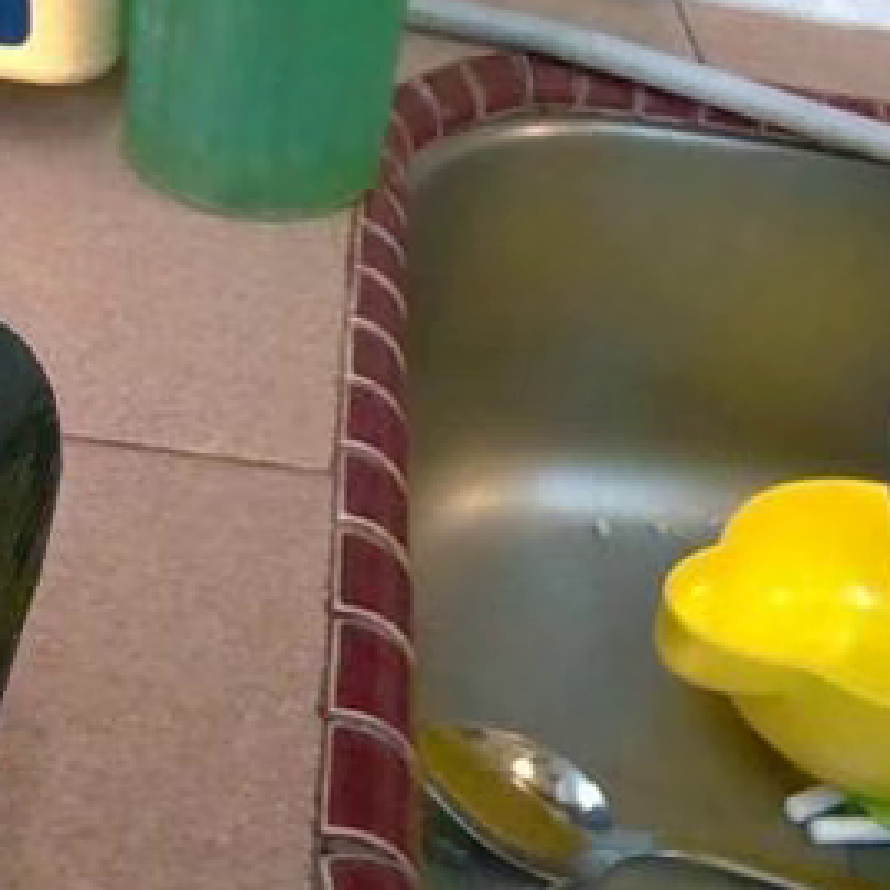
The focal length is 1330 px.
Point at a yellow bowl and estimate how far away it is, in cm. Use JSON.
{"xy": [802, 620], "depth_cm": 38.9}
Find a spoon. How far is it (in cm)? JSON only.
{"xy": [501, 785], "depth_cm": 34.8}
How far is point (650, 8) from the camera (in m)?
0.442
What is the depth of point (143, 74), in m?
0.283
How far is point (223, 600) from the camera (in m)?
0.204
